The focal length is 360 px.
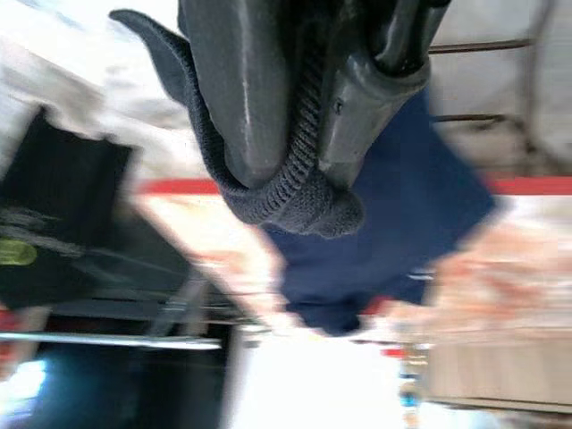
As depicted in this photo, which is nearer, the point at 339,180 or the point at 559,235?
the point at 339,180

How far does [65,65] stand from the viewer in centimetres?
104.9

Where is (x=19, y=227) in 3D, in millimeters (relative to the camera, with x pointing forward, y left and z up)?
(943, 720, -19)

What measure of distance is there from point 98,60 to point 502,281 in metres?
1.16

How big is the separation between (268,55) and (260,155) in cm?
2.1

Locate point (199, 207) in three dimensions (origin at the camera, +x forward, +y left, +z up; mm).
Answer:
(461, 113, 16)

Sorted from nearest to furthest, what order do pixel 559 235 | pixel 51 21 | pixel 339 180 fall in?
pixel 339 180 → pixel 559 235 → pixel 51 21

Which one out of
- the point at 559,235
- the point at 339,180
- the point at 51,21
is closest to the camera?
the point at 339,180

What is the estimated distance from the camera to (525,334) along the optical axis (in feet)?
2.90

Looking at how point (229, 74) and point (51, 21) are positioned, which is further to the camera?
point (51, 21)

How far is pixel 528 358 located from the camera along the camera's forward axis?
987mm

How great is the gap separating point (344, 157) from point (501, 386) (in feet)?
3.89

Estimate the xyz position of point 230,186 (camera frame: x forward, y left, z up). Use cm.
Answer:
(8.3, 1.3, 0.8)

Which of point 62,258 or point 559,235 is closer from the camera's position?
point 559,235

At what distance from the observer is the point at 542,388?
959 millimetres

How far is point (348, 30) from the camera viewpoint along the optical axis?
0.239ft

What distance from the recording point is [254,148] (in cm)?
6.8

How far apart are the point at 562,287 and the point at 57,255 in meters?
1.16

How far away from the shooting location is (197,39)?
0.252 feet

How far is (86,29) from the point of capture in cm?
95.0

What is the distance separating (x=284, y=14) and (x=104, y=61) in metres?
1.18

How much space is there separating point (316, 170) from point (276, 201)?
11 mm

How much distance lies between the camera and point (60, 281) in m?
0.97
